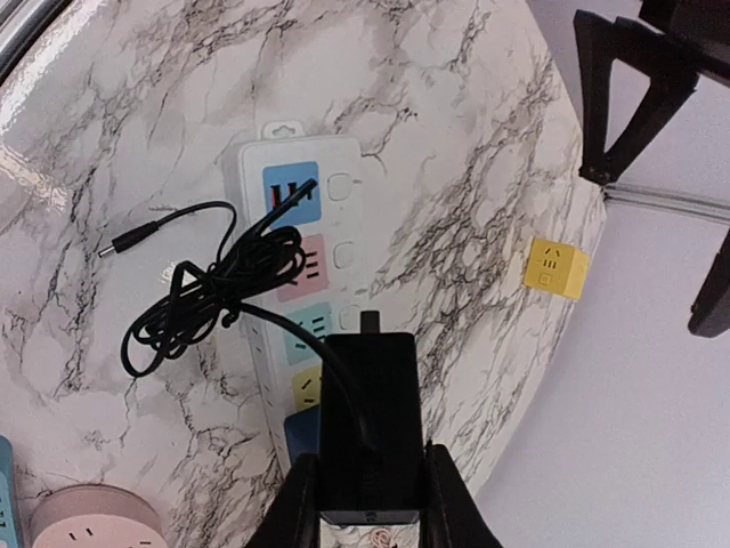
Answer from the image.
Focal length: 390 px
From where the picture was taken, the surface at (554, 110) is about 0.43 m away.
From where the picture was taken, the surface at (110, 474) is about 0.20 m away.
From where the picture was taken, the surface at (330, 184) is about 0.22 m away.
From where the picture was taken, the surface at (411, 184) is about 0.30 m away.
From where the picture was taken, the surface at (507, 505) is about 0.53 m away.
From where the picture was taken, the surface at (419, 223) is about 0.32 m away.
